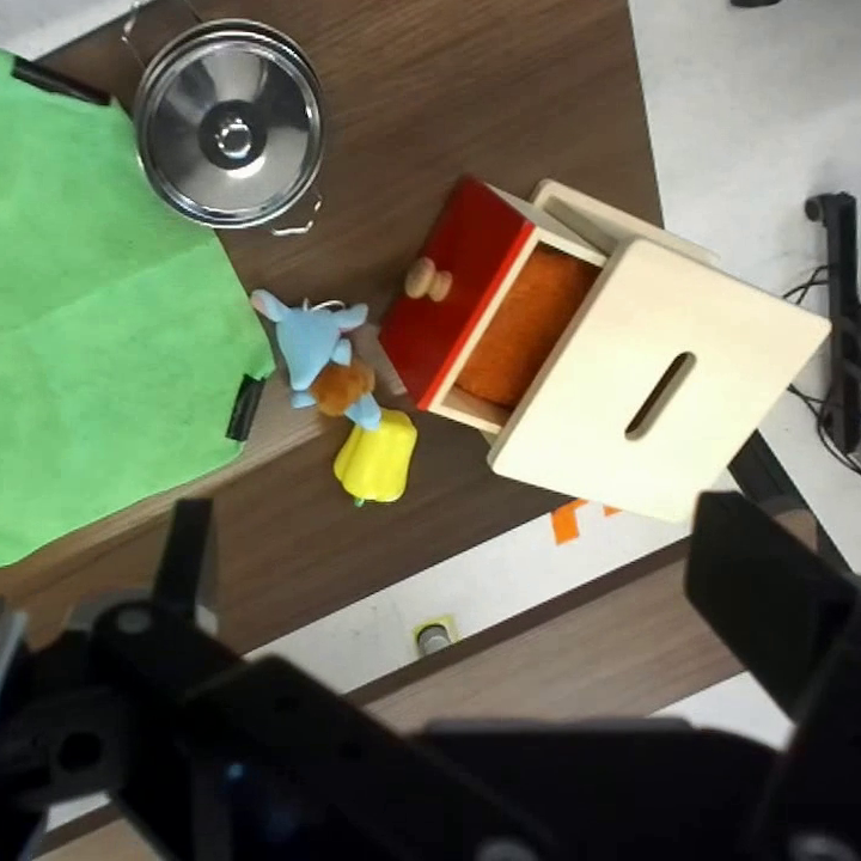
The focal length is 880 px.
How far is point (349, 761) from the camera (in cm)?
8.2
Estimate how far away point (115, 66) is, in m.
0.447
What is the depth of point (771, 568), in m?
0.131
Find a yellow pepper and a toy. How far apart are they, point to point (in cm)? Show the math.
Yellow pepper: at (371, 468), depth ≈ 56.9 cm
Toy: at (328, 374), depth ≈ 53.5 cm
Gap in the image plane ≈ 6.5 cm
Depth gap = 56.9 - 53.5 = 3.4 cm
Distance = √(gap in the image plane² + depth gap²) = √(6.5² + 3.4²) = 7.3 cm
